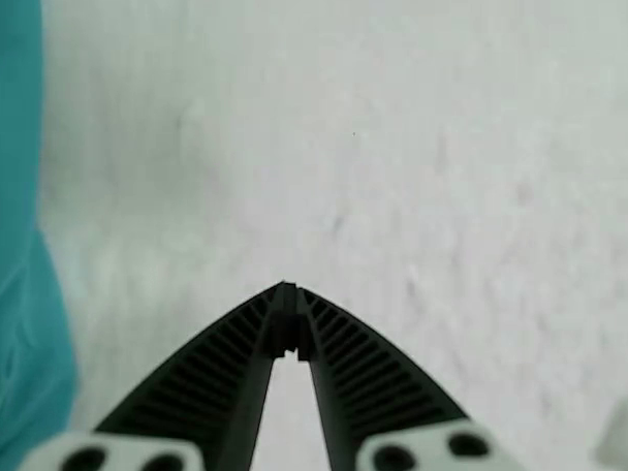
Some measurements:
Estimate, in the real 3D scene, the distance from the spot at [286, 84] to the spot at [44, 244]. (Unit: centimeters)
10.6 cm or so.
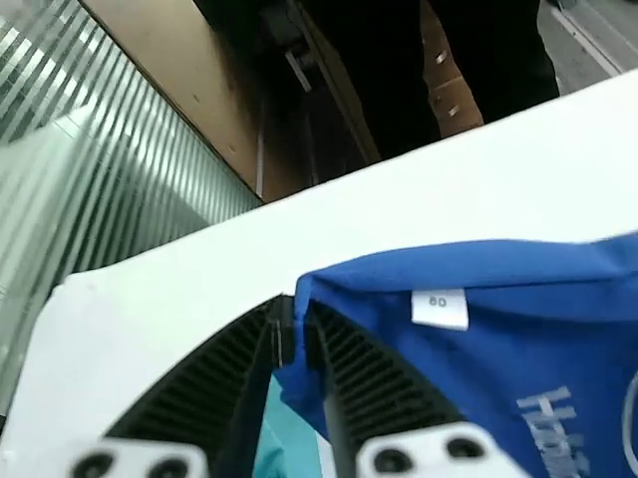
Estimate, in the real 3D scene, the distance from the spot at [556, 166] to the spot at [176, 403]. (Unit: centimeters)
40.3 cm or so.
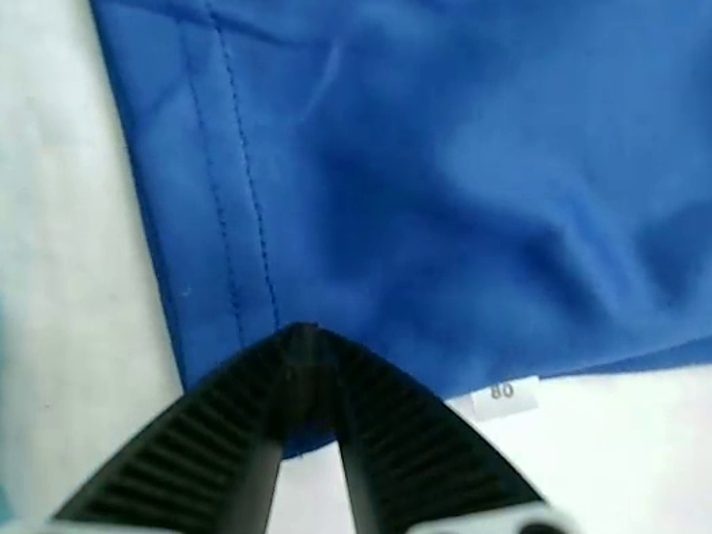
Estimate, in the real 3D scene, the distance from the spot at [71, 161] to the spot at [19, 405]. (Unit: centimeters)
5.6 cm or so.
